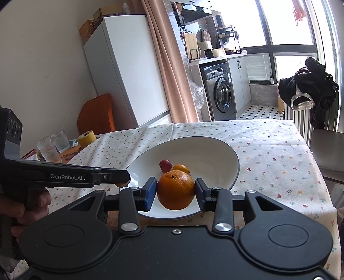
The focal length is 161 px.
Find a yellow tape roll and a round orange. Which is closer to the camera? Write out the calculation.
Yellow tape roll: at (87, 138), depth ≈ 59.6 cm
Round orange: at (176, 189), depth ≈ 12.2 cm
Comparison: 12.2 < 59.6
Closer: round orange
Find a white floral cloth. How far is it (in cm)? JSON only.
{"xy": [269, 151], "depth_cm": 28.7}
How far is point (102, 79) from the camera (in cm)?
117.4
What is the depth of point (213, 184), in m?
0.250
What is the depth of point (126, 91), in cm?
103.1
